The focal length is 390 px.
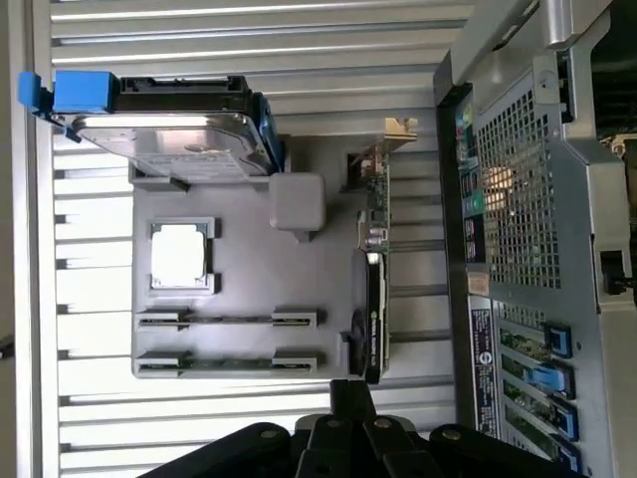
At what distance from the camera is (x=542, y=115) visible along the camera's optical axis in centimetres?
20.7

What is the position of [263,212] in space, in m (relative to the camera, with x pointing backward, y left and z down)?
(-0.338, 0.047, -0.027)

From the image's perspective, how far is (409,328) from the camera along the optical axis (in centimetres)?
34.3

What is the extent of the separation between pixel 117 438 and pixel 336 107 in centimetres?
35.2

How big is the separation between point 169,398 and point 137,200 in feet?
0.575

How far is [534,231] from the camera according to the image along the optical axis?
0.730 ft

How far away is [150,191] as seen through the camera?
336mm

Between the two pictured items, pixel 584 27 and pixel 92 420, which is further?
pixel 92 420

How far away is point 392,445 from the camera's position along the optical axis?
9.5 centimetres

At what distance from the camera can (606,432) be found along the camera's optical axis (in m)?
0.173

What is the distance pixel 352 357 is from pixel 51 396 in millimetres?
268

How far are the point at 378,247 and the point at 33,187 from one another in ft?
1.040

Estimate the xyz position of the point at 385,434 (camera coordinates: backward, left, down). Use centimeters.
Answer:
(-10.1, -1.8, 5.0)

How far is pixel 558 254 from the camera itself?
0.200 m

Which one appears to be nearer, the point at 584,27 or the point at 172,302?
the point at 584,27

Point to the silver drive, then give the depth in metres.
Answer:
(168, 149), 0.234 metres

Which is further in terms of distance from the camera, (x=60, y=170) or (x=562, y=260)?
(x=60, y=170)

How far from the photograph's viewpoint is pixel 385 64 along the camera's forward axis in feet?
1.164
